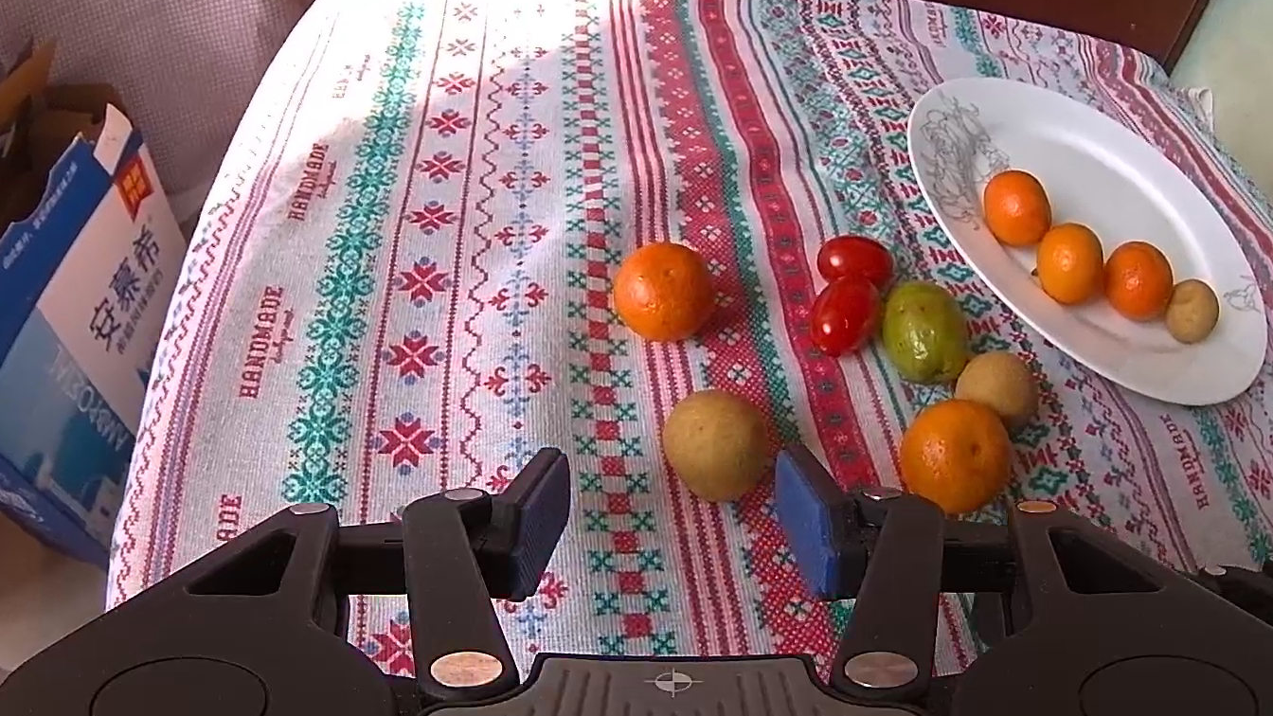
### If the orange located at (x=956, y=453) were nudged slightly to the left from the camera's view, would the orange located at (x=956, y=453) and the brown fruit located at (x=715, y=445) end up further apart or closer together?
closer together

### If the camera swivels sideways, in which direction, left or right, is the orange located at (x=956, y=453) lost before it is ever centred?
left

